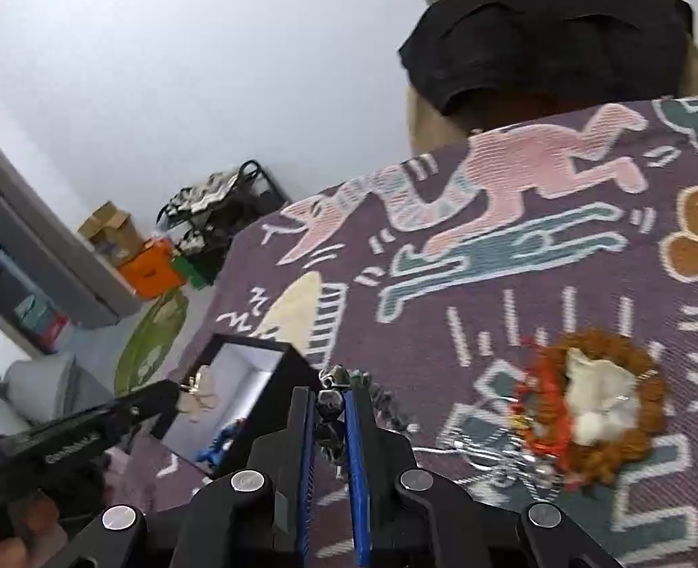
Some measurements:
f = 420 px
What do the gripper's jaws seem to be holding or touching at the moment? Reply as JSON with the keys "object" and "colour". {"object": "beaded strand", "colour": "grey"}
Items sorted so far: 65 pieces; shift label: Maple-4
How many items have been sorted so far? 65 pieces so far
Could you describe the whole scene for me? A black gripper with blue-edged jaws is working over a purple cloth patterned with cartoon-like figures, where an open black box, some beads and silvery chains, and a brown ring-shaped item with a pale centre are lying. Behind it are a plain pale wall, a dark garment draped over something, and a floor area with a cardboard box, an orange item and a black cart or rack.
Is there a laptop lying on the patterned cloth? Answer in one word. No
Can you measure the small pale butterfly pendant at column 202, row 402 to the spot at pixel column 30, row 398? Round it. 1.7 m
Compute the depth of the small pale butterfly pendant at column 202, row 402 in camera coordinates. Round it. 0.3 m
